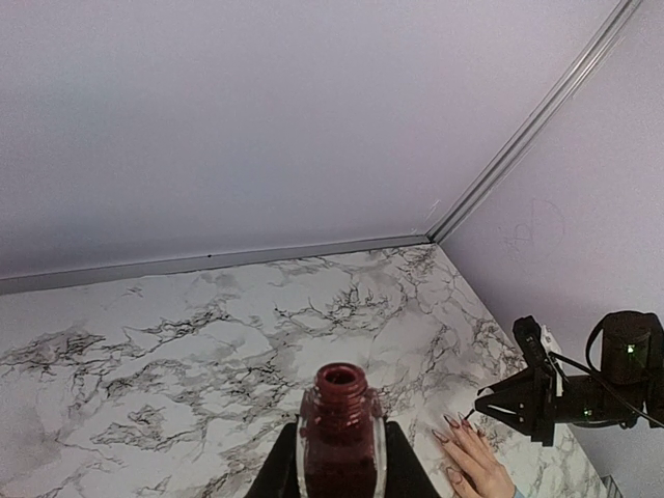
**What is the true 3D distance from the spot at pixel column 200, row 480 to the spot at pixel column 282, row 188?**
33.5 centimetres

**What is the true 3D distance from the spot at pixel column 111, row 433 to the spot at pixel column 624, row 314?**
50.6 centimetres

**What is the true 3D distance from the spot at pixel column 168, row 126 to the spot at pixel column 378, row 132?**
26.3 centimetres

